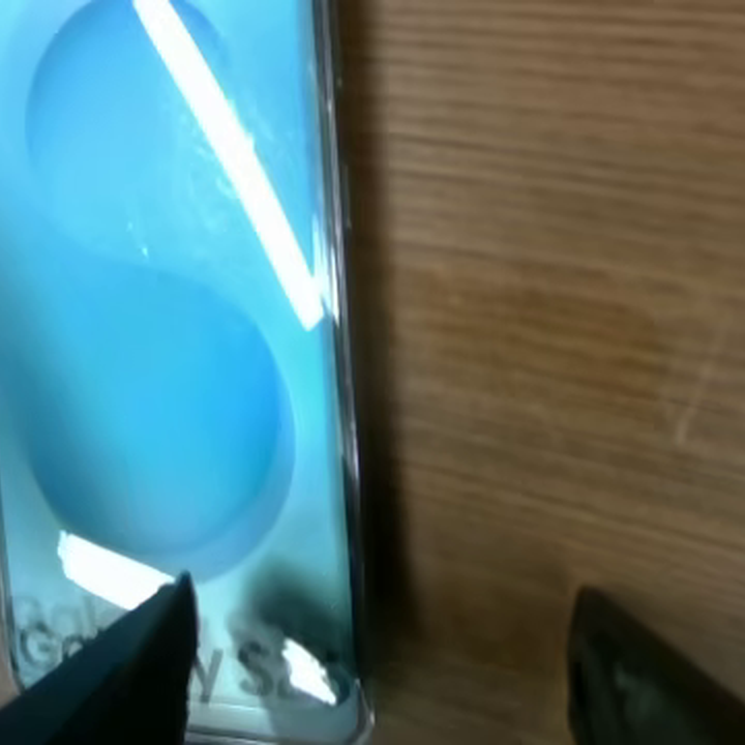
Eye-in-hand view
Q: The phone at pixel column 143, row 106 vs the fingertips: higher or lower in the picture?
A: Higher.
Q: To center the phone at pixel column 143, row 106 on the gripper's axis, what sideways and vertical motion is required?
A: Left: 3.8 centimetres and up: 6.5 centimetres.
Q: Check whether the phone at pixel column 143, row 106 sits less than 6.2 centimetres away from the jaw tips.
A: No.
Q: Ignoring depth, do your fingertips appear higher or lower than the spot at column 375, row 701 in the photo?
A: Higher.
